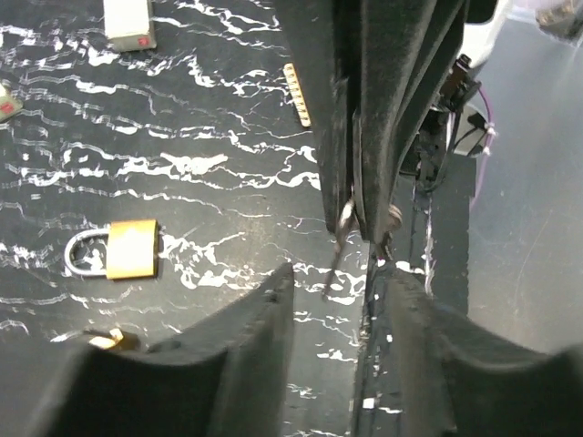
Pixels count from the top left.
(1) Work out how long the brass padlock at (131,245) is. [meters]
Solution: approximately 0.10 m
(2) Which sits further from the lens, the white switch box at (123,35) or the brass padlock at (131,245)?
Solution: the white switch box
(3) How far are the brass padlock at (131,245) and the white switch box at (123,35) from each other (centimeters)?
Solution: approximately 30 cm
